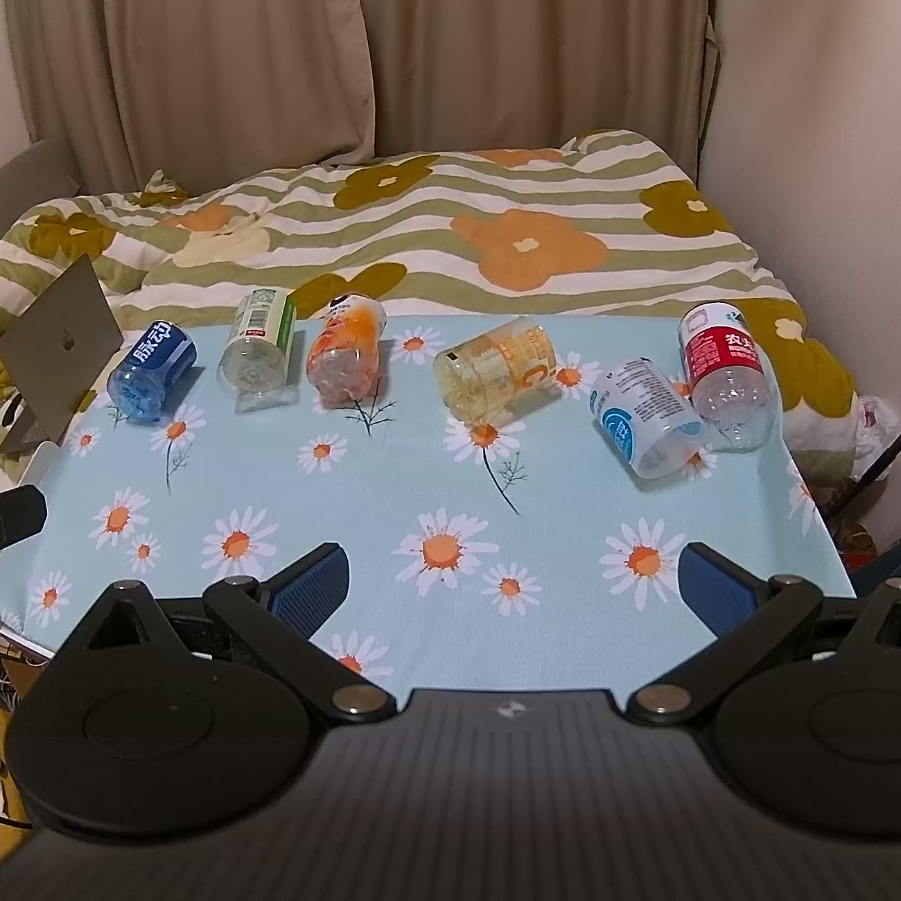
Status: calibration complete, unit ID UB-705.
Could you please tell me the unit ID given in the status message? The unit ID is UB-705.
The white-and-blue cup at <644, 420>, length end to end? No need to be exact. Use a full sentence. Judging from the image, the white-and-blue cup at <644, 420> is about 91 mm long.
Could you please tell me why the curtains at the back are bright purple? The curtains at the back are actually a brownish beige, not purple.
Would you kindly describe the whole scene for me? A table covered in a floral cloth stands beside a bed, with a row of colourful plastic containers along its far side. The bedding has stripes and large flowers, and curtains hang behind it. A laptop is at the left, and a dark gripper fills the foreground.
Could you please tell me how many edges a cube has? Twelve edges
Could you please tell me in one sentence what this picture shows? A black gripper faces a table with a light blue daisy-print cloth, where several labelled plastic bottles or bottle-like containers are lying.
